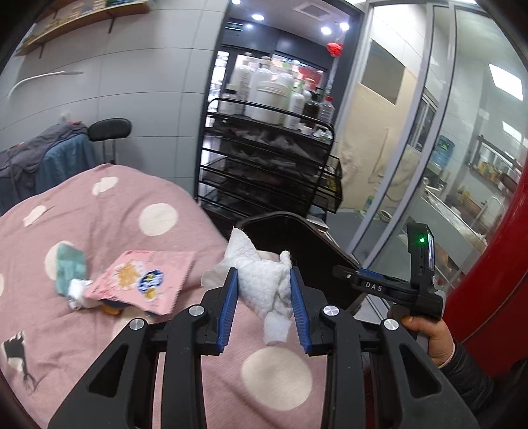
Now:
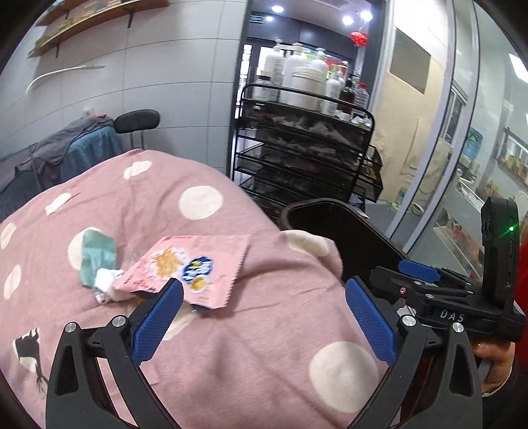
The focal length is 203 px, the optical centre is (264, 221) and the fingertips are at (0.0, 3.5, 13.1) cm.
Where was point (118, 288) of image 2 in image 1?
[87, 296]
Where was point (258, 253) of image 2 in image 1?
[202, 267]
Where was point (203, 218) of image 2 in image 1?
[160, 235]
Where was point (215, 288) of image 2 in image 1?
[164, 298]
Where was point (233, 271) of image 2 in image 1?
[178, 283]
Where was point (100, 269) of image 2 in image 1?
[72, 279]
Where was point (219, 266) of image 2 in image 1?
[168, 279]
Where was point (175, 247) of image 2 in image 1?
[134, 260]
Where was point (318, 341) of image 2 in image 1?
[251, 345]
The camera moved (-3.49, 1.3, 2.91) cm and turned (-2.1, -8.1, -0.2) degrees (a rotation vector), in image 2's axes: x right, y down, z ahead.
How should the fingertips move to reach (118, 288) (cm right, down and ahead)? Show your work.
Match in image 1: (87, 296)
Lens distortion: too large to triangulate
Estimated depth ≈ 16.7 cm
Right of the camera ≈ -15.8 cm
Down from the camera ≈ 7.2 cm
From the fingertips = (right, down, depth) - fingertips = (-15.8, 7.2, 16.7) - (0.0, 3.5, 13.1) = (-15.8, 3.7, 3.6) cm
Is that point where the fingertips would close? no
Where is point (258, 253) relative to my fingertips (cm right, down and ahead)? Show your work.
Match in image 1: (202, 267)
Lens distortion: too large to triangulate
Estimated depth ≈ 20.5 cm
Right of the camera = (x - centre x) * depth / focal length = (258 - 264) * 20.5 / 203 = -0.6 cm
Down from the camera = (y - centre y) * depth / focal length = (253 - 221) * 20.5 / 203 = 3.2 cm
From the fingertips = (right, down, depth) - fingertips = (-0.6, 3.2, 20.5) - (0.0, 3.5, 13.1) = (-0.6, -0.3, 7.4) cm
Is that point where the fingertips would close? no
